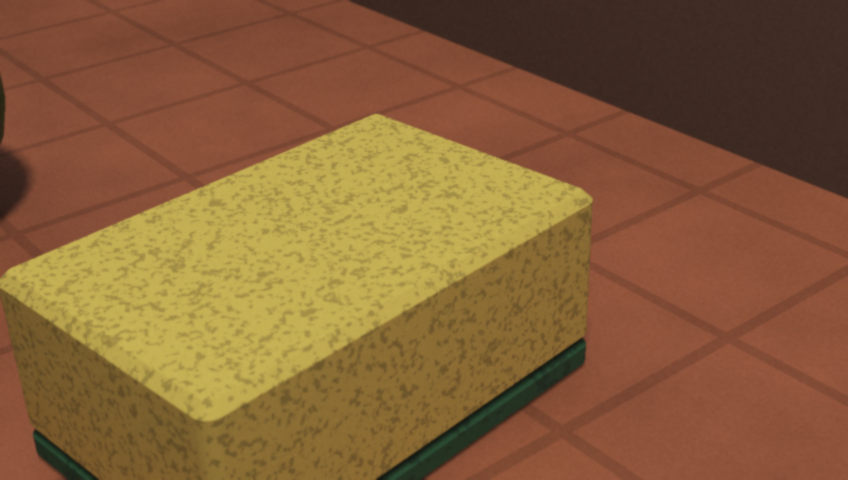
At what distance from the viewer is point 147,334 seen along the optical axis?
0.193 m

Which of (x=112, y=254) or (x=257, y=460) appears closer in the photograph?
(x=257, y=460)

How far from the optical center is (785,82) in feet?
1.804

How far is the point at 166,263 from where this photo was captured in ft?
0.697

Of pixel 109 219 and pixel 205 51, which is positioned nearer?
pixel 109 219

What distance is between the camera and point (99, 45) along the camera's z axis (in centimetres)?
43.0

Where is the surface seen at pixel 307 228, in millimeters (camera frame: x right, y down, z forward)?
(-21, -2, 222)

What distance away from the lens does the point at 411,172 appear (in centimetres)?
24.2

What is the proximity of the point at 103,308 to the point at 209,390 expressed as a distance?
3.2 cm

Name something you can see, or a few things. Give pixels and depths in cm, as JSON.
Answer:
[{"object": "sponge", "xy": [306, 316], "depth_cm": 19.6}]

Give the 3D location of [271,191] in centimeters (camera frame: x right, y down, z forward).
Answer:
(-3.0, -0.9, 23.6)

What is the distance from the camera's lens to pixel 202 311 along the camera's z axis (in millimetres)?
198

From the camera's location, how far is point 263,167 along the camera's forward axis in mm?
245

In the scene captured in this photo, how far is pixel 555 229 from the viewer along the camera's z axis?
0.226 meters

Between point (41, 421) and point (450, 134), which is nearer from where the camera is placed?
point (41, 421)

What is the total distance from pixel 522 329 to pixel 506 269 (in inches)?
0.63

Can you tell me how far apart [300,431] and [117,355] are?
3.1cm
